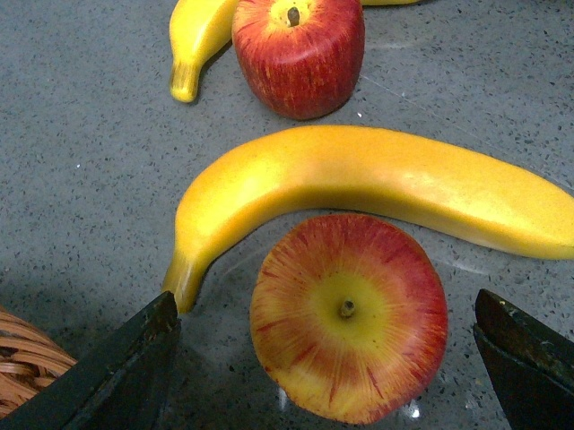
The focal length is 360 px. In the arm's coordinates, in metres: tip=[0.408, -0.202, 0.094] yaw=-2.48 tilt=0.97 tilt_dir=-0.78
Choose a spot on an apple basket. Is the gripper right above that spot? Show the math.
Apple basket: at (32, 362)
Spot straight below the gripper: (321, 302)
Error right in the picture ≈ -0.092 m
Error up in the picture ≈ -0.019 m
Picture right, in the arm's axes = (cos(yaw), sin(yaw)) = (cos(-2.48), sin(-2.48)) = (-0.789, -0.614)
Picture up, in the arm's axes = (-sin(yaw), cos(yaw)) = (0.614, -0.789)
Move = error right × picture right + error up × picture up = -0.092 × (-0.789, -0.614) + (-0.019) × (0.614, -0.789) = (0.061, 0.071) m
Goal = tip + move = (0.408, -0.202) + (0.061, 0.071) = (0.469, -0.131) m
Distance to move = √(0.061² + 0.071²) = 0.094 m
Lined up (within 0.02 m)? 0.094 ≥ 0.02, so no
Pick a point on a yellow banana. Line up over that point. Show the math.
Yellow banana: at (453, 190)
Spot straight below the gripper: (321, 302)
Error right in the picture ≈ 0.055 m
Error up in the picture ≈ 0.051 m
Picture right, in the arm's axes = (cos(yaw), sin(yaw)) = (cos(-2.48), sin(-2.48)) = (-0.789, -0.614)
Picture up, in the arm's axes = (-sin(yaw), cos(yaw)) = (0.614, -0.789)
Move = error right × picture right + error up × picture up = 0.055 × (-0.789, -0.614) + 0.051 × (0.614, -0.789) = (-0.012, -0.074) m
Goal = tip + move = (0.408, -0.202) + (-0.012, -0.074) = (0.396, -0.276) m
Distance to move = √((-0.012)² + (-0.074)²) = 0.075 m
Already lined up (within 0.02 m)? 0.075 ≥ 0.02, so no
